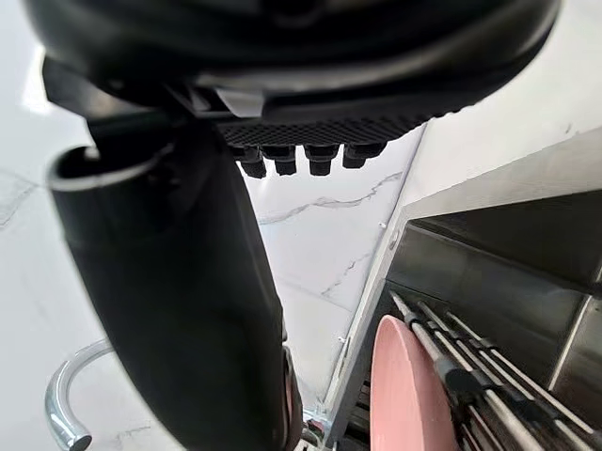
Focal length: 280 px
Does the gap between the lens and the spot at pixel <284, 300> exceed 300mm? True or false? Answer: True.
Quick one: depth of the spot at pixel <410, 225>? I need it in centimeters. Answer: About 31.1cm from the camera.
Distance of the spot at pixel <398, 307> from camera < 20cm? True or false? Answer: False.
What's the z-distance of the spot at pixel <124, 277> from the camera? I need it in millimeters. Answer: 47mm, roughly.
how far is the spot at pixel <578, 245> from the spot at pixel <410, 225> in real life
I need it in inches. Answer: They're about 5.5in apart.
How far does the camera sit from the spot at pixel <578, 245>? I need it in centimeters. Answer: Around 24.4cm.
